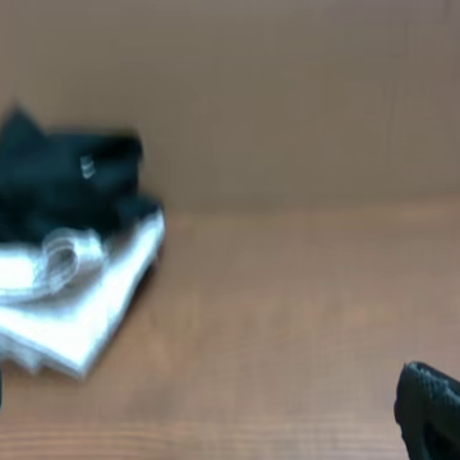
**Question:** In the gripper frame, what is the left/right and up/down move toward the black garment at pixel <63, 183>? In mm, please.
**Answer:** left 133 mm; down 62 mm

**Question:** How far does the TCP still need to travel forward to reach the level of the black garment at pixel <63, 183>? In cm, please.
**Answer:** 30.6 cm

